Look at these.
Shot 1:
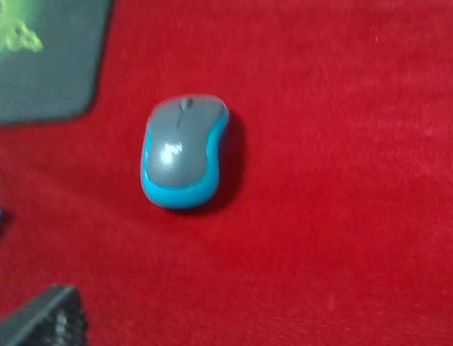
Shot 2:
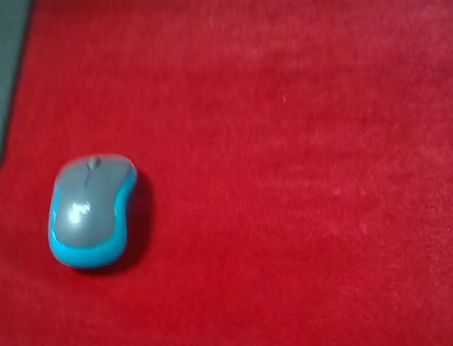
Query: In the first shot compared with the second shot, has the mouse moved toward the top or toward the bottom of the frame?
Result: Toward the top
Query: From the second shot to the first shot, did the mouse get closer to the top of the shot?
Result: Yes
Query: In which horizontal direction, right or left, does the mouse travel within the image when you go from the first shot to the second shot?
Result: Left
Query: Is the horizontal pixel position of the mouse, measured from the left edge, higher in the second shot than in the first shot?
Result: No
